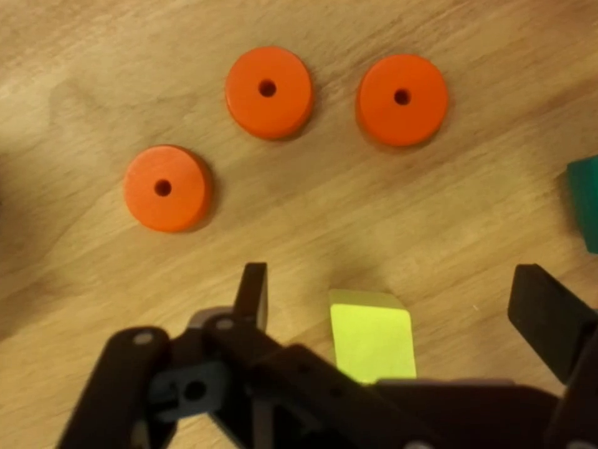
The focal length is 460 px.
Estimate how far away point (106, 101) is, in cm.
20.1
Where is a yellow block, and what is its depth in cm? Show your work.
Position in the image: (371, 322)
Endpoints: (334, 338), (411, 329)
Span in pixels = √((411 - 334)² + (338 - 329)²) = 78 px
True span ≈ 2.9 cm
Depth = focal length · true span / span in pixels = 460 · 2.9 / 78 = 17.1 cm
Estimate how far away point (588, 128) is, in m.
0.19
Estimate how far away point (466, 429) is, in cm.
8.4
